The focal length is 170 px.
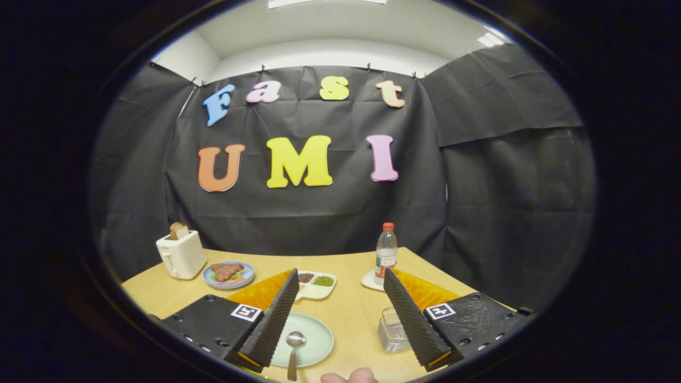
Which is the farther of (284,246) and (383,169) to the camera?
(383,169)

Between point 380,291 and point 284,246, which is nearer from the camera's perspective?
point 380,291

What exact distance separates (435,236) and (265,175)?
1.104 m

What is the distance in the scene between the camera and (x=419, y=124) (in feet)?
3.306

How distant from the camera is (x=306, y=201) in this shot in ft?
2.909

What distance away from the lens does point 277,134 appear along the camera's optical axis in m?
0.869

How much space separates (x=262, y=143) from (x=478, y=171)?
4.001 ft

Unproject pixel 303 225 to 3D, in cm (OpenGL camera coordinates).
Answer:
(-22.0, -17.8, -87.2)

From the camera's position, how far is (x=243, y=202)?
0.807 meters

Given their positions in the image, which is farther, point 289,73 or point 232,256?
point 289,73

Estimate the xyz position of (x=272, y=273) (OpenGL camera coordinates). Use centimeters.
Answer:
(-27.4, -33.5, -53.7)

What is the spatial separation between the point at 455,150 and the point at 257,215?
1.230 m

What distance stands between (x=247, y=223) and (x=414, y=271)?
0.832 m

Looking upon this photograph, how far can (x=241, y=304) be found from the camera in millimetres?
64

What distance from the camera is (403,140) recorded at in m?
0.982

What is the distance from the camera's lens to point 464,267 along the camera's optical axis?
0.757 m

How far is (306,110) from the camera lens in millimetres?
910
